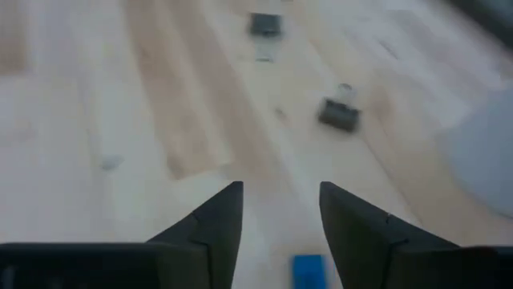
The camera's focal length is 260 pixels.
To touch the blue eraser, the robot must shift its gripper 0.022m to the right, 0.080m down and 0.030m forward.
